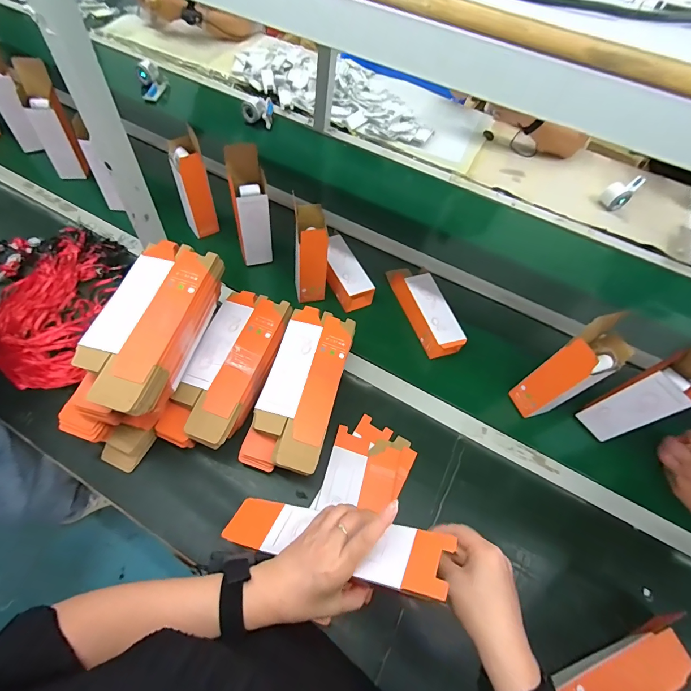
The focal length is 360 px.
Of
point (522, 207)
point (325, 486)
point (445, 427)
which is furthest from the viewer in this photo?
point (522, 207)

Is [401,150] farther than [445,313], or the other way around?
[401,150]

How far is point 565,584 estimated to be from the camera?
0.599 metres

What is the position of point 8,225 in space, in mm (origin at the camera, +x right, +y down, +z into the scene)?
(-846, -302, 853)

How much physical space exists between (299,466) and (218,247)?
2.386ft

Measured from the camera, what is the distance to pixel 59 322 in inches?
27.29

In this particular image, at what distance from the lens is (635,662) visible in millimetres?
495

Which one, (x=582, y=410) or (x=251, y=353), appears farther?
(x=582, y=410)

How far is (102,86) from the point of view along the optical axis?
517 mm

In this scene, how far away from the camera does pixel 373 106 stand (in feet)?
4.031

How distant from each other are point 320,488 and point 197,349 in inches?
12.14

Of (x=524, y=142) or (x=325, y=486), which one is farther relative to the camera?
(x=524, y=142)

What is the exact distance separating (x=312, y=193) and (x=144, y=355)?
1.088m

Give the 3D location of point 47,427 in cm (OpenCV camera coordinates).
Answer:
(-51.3, 14.0, 59.0)

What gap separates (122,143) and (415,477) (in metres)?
0.760

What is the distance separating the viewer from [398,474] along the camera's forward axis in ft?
2.072

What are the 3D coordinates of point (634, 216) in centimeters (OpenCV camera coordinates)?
(100.4, -45.3, 135.6)

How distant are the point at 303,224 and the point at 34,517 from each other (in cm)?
108.1

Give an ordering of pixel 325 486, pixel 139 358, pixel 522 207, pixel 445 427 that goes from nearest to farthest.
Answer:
pixel 139 358 < pixel 325 486 < pixel 445 427 < pixel 522 207

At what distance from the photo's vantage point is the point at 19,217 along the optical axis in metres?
0.871

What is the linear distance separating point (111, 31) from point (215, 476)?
6.290 feet

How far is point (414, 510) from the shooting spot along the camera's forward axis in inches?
24.20

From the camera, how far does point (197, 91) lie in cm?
154.7
